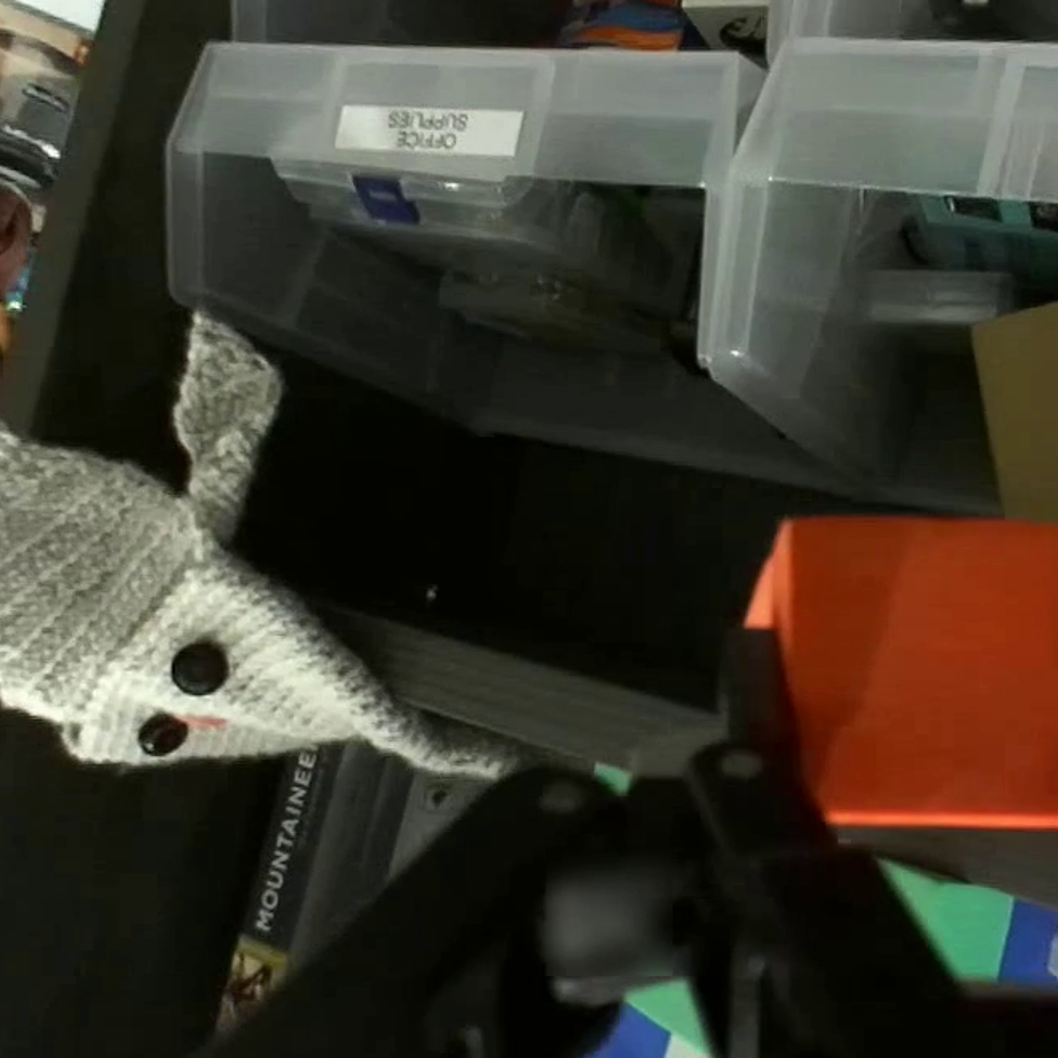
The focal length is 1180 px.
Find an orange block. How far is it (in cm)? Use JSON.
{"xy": [922, 607], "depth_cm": 14.7}
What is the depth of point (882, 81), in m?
0.380
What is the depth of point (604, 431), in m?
0.709
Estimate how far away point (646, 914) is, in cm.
11.7
